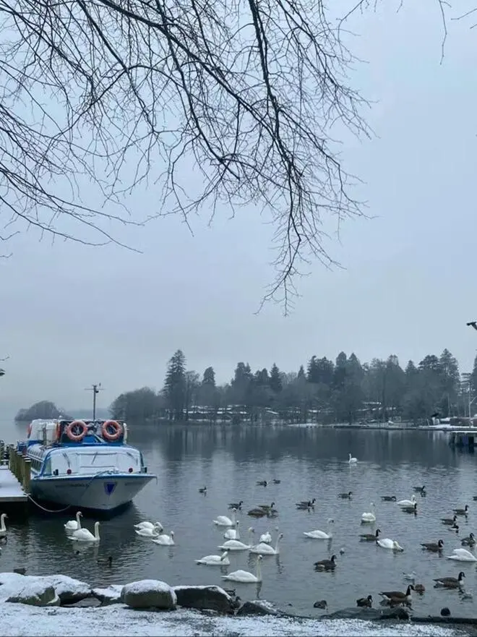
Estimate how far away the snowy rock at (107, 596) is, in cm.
894.5
